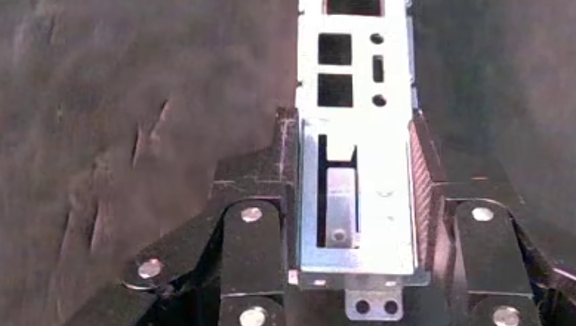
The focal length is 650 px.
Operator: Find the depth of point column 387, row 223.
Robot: About 15.0cm
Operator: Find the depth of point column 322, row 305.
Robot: About 17.1cm
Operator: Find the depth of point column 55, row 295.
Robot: About 14.1cm
